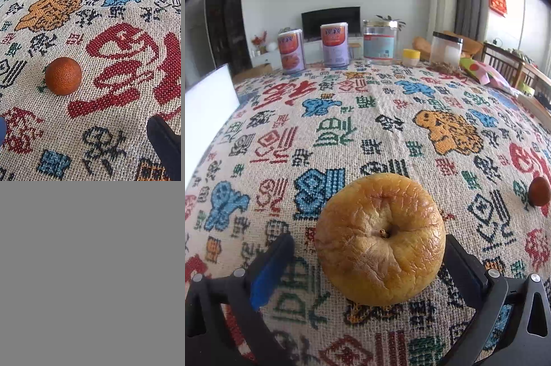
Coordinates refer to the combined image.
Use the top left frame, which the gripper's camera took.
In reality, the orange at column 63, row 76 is 3.1 centimeters wide.
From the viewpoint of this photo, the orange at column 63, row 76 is 13.7 centimeters away.
